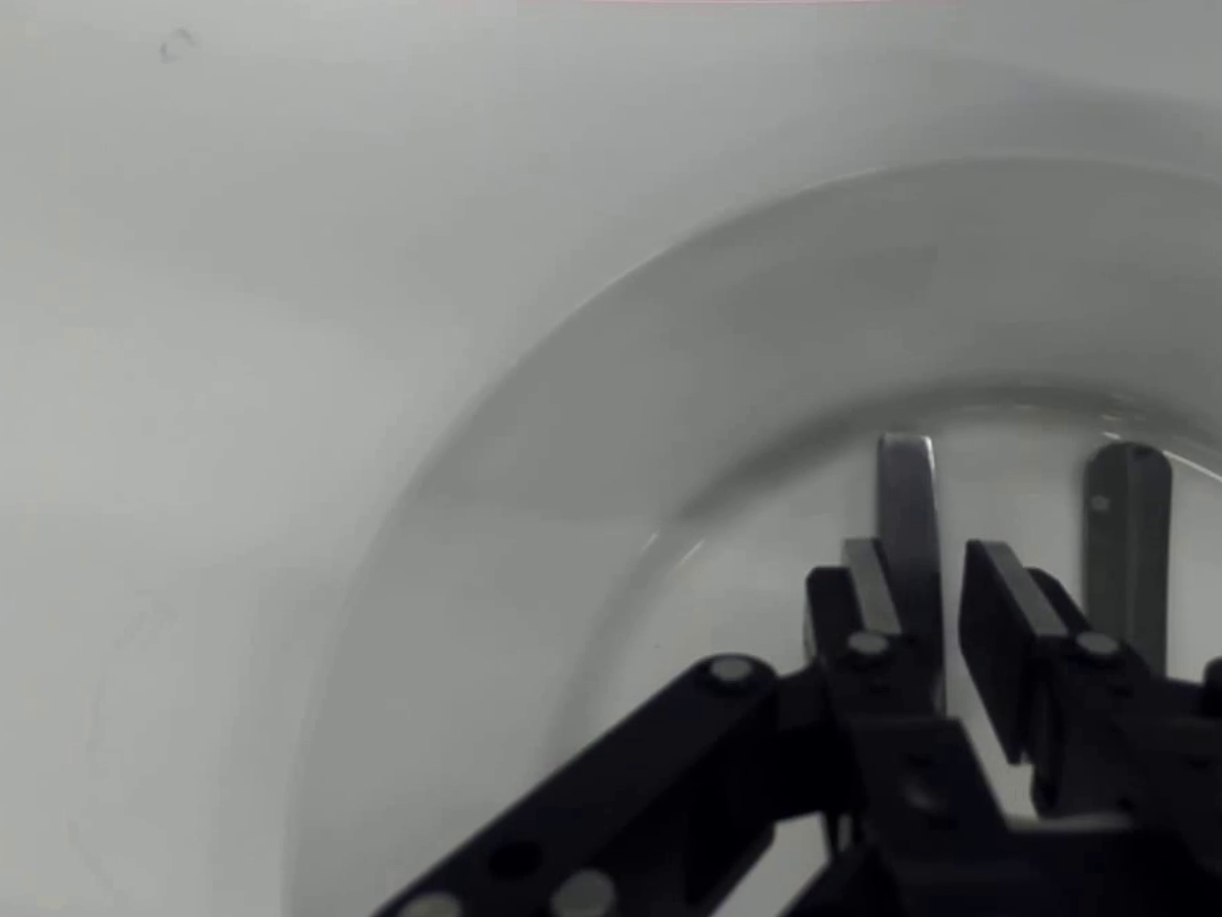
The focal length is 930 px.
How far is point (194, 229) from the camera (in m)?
0.198
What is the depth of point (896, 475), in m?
0.176
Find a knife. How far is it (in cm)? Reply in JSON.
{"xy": [917, 545], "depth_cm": 17.4}
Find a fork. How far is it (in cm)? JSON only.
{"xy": [1127, 545], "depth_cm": 17.7}
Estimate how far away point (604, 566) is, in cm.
17.2
